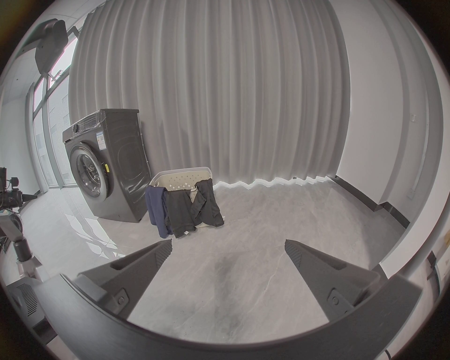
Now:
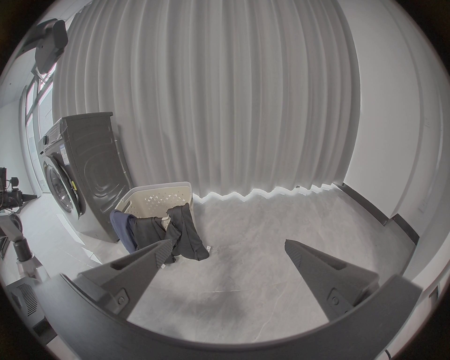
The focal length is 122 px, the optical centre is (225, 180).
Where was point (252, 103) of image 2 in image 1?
[256, 107]
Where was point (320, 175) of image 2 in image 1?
[314, 168]
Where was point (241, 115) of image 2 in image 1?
[247, 116]
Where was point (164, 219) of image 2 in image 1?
[192, 190]
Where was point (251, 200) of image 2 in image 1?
[254, 188]
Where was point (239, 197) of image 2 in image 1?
[244, 185]
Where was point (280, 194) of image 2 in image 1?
[279, 184]
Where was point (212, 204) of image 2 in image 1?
[222, 190]
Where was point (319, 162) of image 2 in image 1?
[312, 156]
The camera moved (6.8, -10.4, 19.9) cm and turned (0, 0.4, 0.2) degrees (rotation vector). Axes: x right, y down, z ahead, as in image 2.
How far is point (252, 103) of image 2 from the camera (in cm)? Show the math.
Same point in image 1: (256, 107)
Lens distortion: too large to triangulate
Depth ~ 75.0 cm
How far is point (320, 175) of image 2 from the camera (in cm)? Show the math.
Same point in image 1: (314, 168)
Lens distortion: too large to triangulate
Depth ~ 109.2 cm
